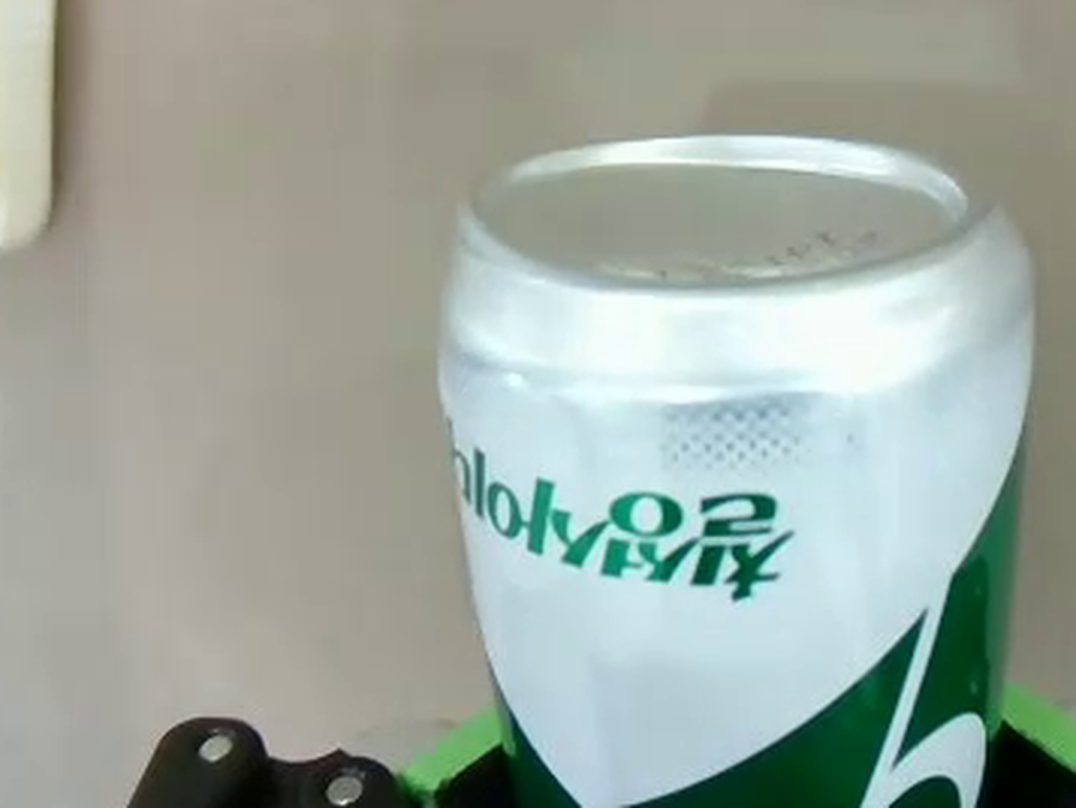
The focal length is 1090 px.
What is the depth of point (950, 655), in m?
0.082
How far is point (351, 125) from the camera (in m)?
0.167
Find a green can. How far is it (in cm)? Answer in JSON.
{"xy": [739, 489], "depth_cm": 7.3}
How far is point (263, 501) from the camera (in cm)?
18.7
